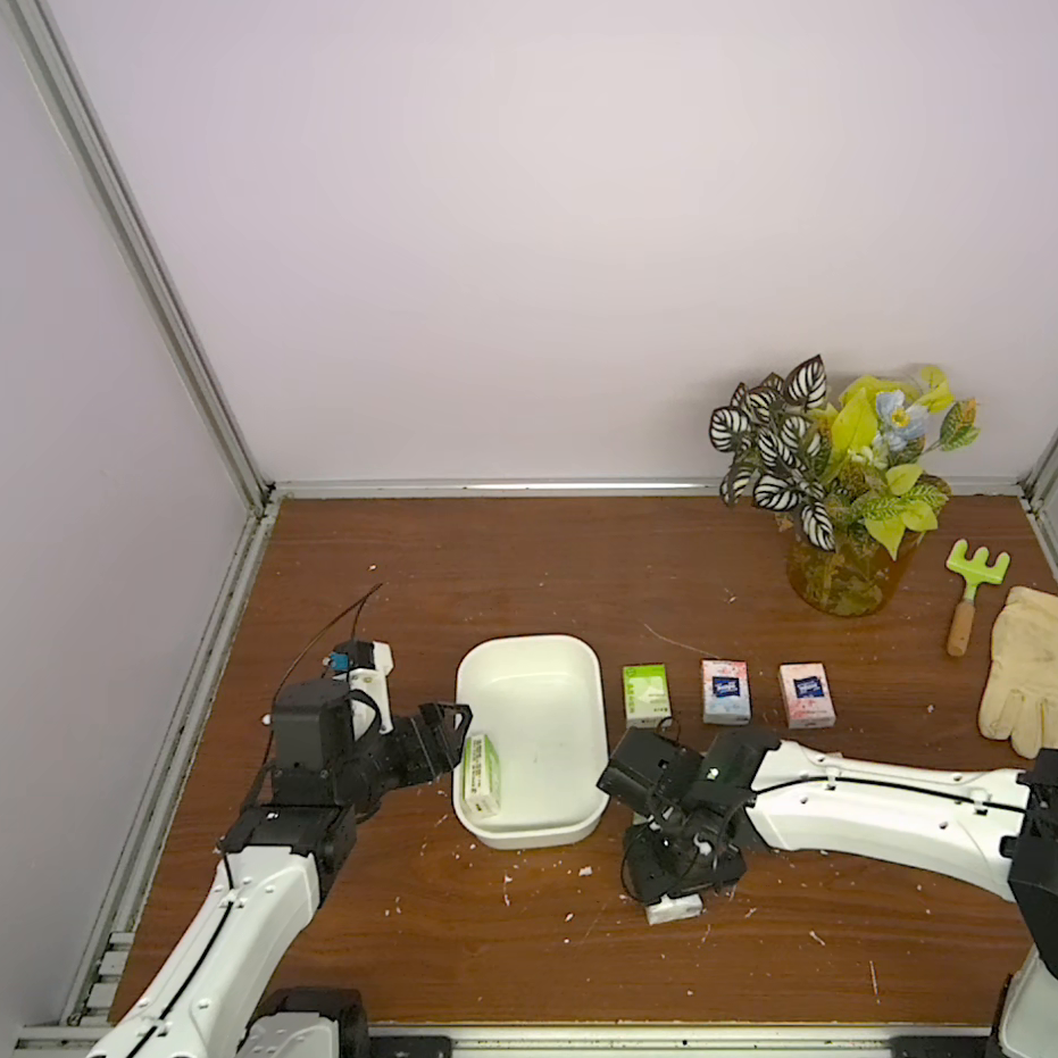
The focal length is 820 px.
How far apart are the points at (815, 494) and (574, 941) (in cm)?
52.5
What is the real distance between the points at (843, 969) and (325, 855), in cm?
51.8
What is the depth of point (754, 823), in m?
0.585
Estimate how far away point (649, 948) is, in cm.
82.9
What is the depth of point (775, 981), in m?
0.807
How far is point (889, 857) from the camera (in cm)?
53.4
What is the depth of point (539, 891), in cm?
86.1
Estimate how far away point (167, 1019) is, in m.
0.454
